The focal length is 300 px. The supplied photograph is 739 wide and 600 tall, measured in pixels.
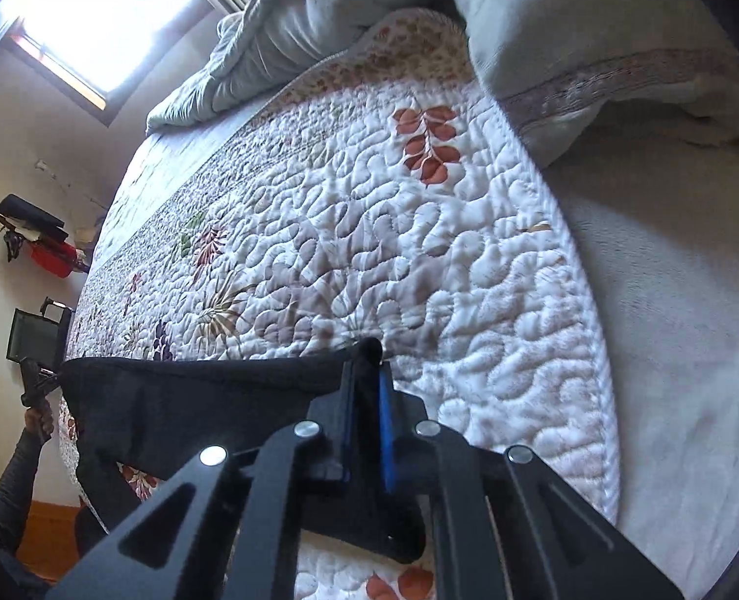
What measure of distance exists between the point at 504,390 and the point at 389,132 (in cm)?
21.4

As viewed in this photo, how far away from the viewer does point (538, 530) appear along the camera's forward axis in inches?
1.63

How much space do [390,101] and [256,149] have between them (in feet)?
0.660

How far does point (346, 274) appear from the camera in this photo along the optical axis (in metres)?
0.200

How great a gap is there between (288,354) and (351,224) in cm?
10.3

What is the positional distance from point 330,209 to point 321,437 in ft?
0.624

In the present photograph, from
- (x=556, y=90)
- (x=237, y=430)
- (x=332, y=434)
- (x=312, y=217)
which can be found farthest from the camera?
(x=312, y=217)

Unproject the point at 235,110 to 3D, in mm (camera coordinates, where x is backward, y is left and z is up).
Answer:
(-540, 306, 433)

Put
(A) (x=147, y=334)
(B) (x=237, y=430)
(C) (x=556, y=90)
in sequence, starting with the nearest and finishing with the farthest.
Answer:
(C) (x=556, y=90)
(B) (x=237, y=430)
(A) (x=147, y=334)

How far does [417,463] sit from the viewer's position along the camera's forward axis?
0.069m

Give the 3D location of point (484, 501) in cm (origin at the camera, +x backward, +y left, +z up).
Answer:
(-5.0, -2.5, -4.3)

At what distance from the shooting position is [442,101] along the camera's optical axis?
8.22 inches

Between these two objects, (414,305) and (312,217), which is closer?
(414,305)

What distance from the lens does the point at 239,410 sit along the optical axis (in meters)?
0.191

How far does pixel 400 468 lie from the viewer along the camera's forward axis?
0.068m

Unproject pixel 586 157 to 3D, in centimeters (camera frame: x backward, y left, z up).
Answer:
(-14.5, -14.5, 9.4)

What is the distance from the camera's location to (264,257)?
0.251 meters

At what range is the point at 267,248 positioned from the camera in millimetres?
253

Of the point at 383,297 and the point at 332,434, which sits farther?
the point at 383,297

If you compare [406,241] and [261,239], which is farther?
[261,239]

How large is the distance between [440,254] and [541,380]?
91 mm

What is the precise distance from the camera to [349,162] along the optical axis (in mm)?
239

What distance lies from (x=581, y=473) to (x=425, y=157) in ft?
0.721
